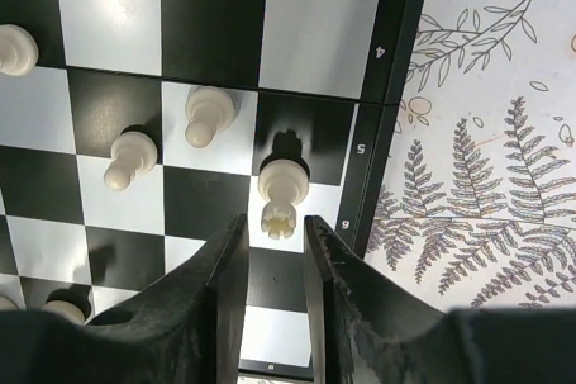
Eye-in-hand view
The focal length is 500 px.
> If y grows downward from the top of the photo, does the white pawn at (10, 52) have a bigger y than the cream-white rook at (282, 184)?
No.
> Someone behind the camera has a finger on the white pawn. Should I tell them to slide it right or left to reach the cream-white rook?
Right.
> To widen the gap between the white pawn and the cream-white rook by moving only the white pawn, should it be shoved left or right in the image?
Left.
